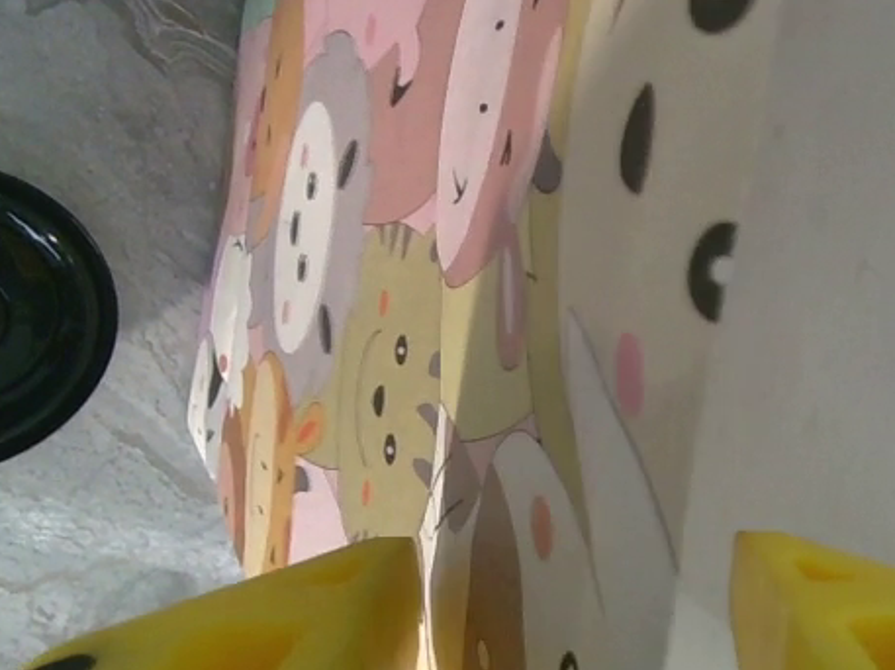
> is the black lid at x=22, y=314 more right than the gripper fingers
Nope
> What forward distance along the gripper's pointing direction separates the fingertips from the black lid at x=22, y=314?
14.0 cm
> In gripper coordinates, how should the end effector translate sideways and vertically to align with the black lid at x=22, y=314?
17.1 cm left / 3.8 cm down
